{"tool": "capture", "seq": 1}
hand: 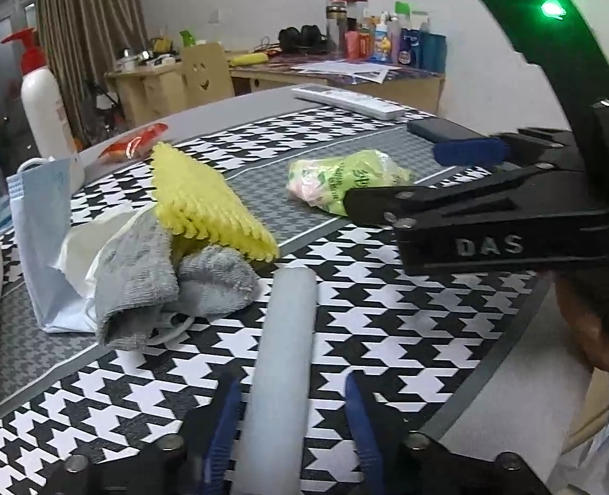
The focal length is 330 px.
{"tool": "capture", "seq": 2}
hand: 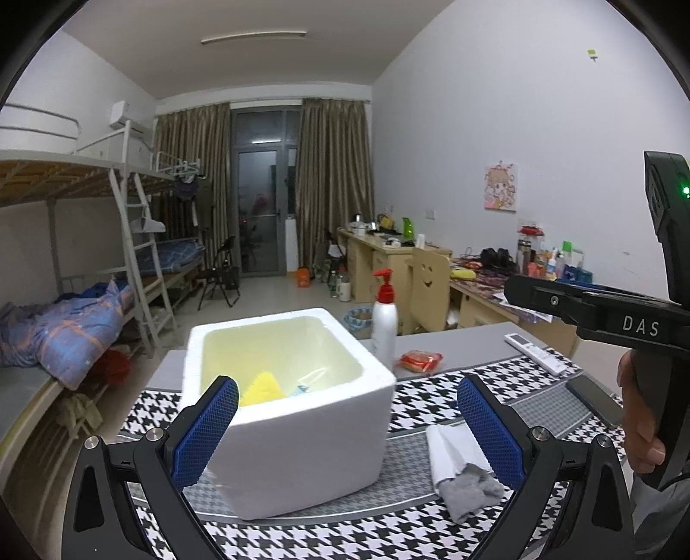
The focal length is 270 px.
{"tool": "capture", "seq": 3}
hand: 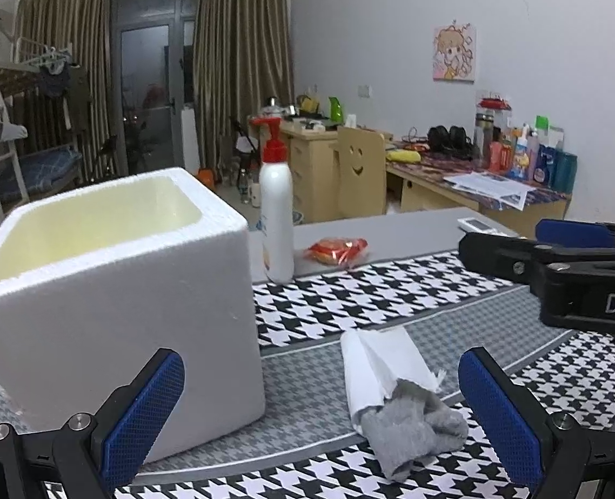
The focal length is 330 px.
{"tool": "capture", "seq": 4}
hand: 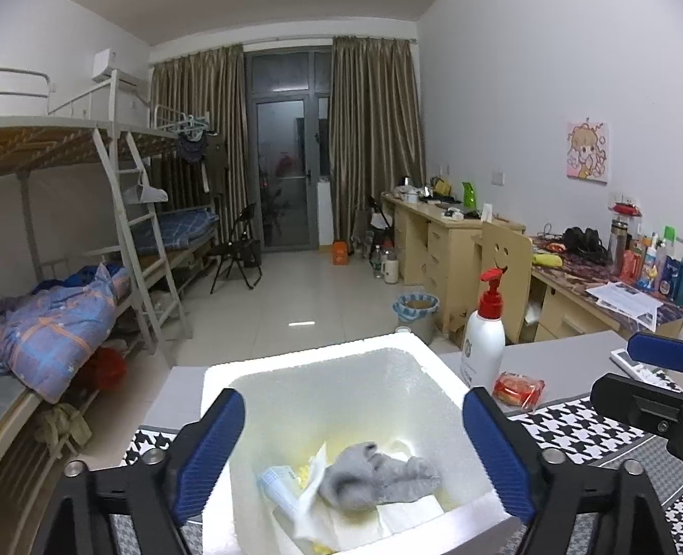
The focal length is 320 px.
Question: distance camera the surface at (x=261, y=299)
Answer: About 261.5 cm from the camera.

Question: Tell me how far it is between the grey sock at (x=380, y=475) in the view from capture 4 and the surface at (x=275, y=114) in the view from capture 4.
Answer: It's about 398.2 cm.

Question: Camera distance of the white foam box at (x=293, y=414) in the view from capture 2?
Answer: Somewhere near 16.9 cm.

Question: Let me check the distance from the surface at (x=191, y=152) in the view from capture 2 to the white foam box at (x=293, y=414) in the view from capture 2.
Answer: Around 415.2 cm.

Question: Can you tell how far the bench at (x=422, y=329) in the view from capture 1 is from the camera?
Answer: I'd say 14.5 cm.

